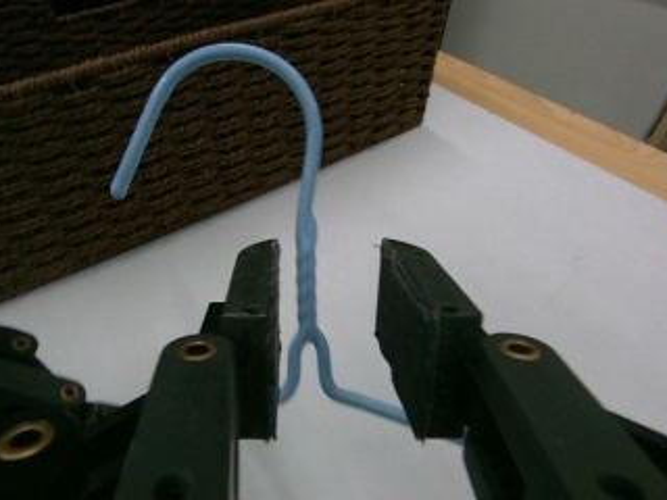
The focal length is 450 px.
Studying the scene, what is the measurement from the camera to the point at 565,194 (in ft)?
1.114

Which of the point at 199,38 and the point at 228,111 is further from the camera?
the point at 228,111

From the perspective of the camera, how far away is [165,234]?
30.6cm

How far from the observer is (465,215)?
32.4 cm

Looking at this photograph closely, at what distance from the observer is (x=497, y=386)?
64mm

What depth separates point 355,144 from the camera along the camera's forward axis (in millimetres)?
359

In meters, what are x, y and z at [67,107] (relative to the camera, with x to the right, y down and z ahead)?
(-0.135, -0.073, 0.218)

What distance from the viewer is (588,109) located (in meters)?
1.350

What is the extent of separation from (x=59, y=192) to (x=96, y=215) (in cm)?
2.6

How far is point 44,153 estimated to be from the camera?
0.224 meters

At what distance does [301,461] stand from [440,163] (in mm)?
249

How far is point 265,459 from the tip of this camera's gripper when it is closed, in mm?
135

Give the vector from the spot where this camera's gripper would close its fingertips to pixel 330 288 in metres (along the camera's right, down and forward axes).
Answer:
(-0.001, 0.017, 0.164)

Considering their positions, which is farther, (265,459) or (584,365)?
(584,365)

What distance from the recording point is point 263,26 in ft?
0.836

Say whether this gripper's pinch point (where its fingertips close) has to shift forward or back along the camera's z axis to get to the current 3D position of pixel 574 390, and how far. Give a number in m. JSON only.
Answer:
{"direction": "back", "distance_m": 0.050}

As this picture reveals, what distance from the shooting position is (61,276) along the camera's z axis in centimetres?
26.9

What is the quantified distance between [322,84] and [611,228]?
215 millimetres

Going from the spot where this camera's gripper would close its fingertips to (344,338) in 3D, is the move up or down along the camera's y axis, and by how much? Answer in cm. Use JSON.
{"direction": "down", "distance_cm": 4.3}

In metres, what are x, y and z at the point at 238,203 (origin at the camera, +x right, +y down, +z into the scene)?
(-0.068, -0.034, 0.321)

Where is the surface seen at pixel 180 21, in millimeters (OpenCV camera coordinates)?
(-163, -243, 467)

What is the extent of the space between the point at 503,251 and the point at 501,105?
0.220 m

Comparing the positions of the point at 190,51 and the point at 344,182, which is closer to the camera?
the point at 190,51

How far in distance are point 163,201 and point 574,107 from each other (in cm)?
141.2

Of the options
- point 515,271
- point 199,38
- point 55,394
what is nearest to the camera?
point 55,394

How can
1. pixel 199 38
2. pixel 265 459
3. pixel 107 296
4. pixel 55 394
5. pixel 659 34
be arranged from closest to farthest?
pixel 55 394
pixel 265 459
pixel 199 38
pixel 107 296
pixel 659 34

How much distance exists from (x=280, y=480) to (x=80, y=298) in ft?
0.541
